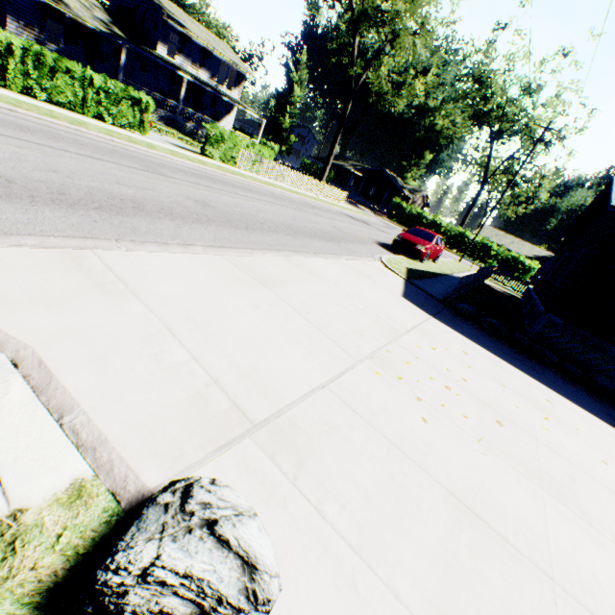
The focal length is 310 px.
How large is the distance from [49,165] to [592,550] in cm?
1016

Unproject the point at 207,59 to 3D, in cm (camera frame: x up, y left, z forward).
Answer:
(2537, 1026, 3141)

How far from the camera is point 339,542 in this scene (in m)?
2.12

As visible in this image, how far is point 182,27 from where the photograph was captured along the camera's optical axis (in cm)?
2739

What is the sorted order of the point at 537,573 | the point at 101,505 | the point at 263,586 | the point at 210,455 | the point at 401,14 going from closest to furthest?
the point at 263,586
the point at 101,505
the point at 210,455
the point at 537,573
the point at 401,14

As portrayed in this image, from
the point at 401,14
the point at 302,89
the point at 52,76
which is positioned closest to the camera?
the point at 52,76

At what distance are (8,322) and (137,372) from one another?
3.57 ft

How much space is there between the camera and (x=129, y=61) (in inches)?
1061

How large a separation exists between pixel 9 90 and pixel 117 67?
829 inches

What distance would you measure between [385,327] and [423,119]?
77.2 m

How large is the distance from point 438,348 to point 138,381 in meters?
5.56

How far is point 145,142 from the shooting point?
13539mm

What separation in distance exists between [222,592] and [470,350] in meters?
6.98

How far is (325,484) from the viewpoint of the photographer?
246 cm

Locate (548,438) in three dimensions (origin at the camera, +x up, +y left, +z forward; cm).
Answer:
(-204, -375, 479)

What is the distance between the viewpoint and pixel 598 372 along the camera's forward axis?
1091 cm

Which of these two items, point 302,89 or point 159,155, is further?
point 302,89

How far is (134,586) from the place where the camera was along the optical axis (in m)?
1.33

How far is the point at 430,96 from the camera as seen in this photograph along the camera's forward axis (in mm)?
66000

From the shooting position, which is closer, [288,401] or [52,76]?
[288,401]

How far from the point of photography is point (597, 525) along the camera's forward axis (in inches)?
135

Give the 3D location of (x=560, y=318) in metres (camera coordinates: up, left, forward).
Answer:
(-0.38, -8.63, 10.48)

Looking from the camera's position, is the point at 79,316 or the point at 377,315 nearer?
the point at 79,316
